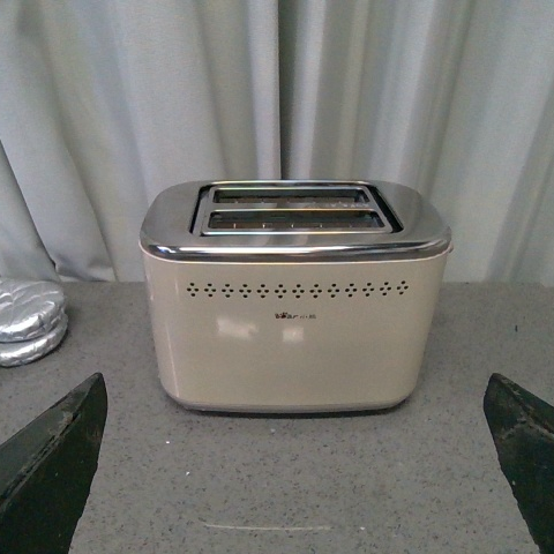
Is the toaster beyond where the jaws end up after a 0.3 meters advance along their pointing direction? Answer in JSON.
=> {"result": false}
Which way to the toaster from the tool tip, left or right? Answer in JSON.
=> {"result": "right"}
